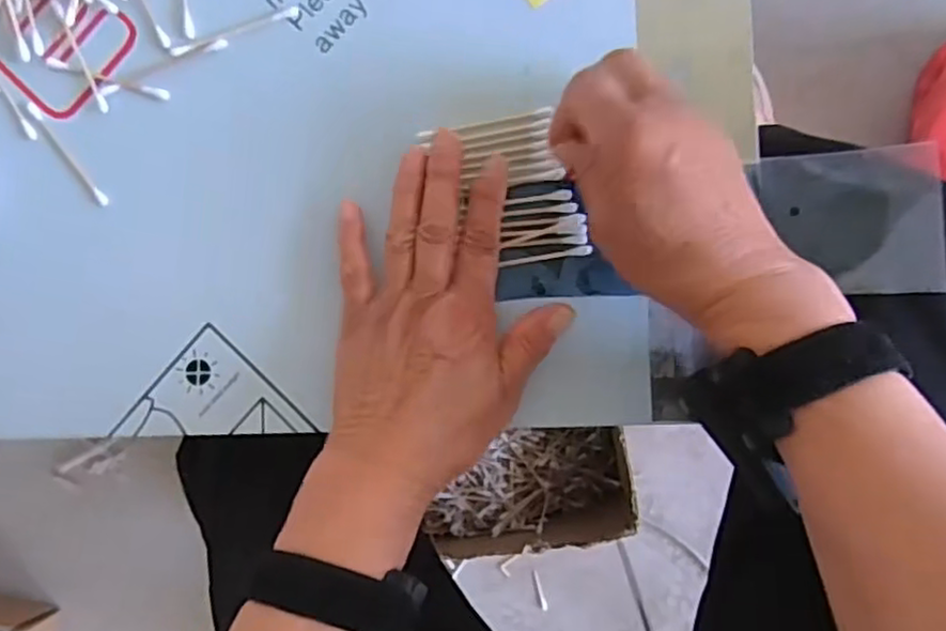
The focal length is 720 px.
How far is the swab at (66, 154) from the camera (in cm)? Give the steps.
Endpoints: (32, 113), (106, 206)
True size ≈ 6.5 cm
Size in the image = √((106 − 32)² + (206 − 113)²) = 119 px
Distance from the camera = focal length × true size ÷ size in the image = 720 × 6.5 ÷ 119 = 39.3 cm
